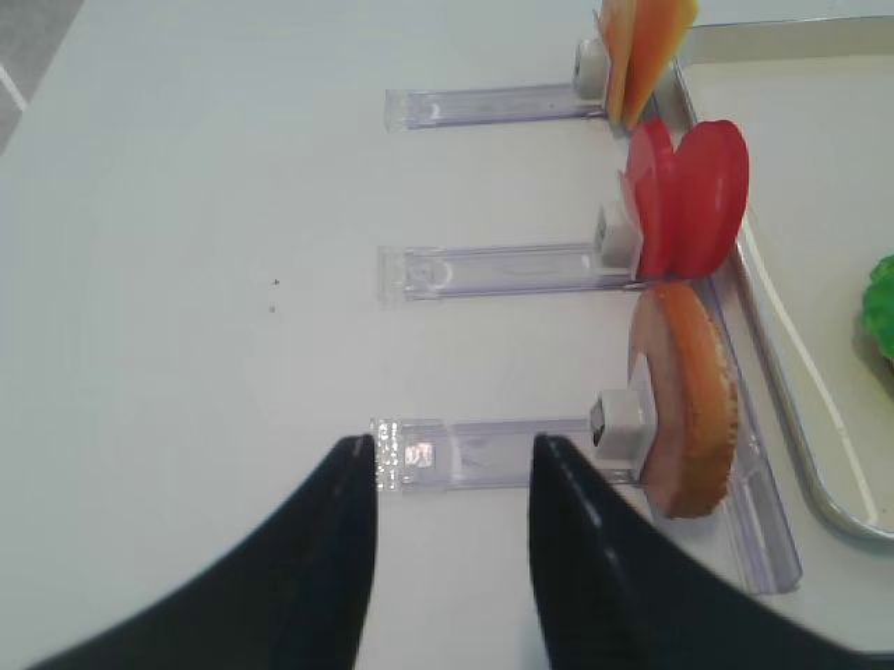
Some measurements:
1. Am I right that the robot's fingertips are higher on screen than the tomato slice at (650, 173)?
No.
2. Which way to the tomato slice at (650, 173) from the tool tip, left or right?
Should be right.
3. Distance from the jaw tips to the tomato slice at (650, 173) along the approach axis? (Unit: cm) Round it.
23 cm ahead.
